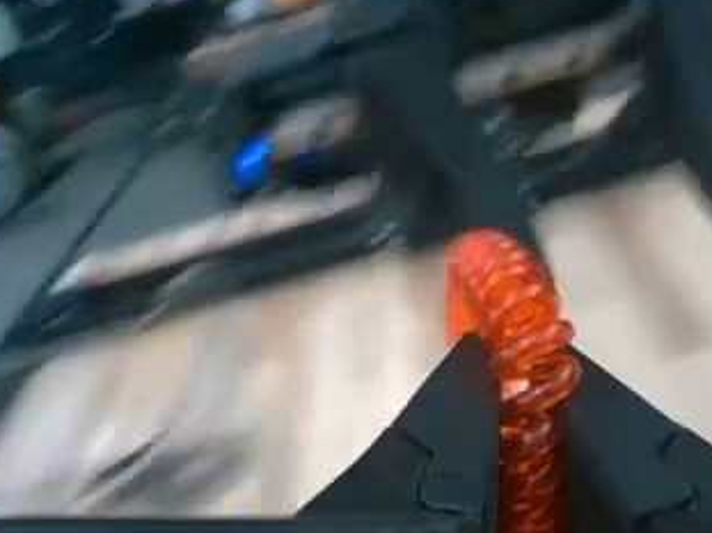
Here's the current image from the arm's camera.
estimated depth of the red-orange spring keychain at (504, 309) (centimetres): 9
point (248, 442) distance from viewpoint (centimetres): 46
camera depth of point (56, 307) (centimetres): 71
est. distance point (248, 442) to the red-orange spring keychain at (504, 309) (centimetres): 39
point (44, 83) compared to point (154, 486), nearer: point (154, 486)
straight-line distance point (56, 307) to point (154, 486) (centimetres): 32
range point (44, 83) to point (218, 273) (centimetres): 376
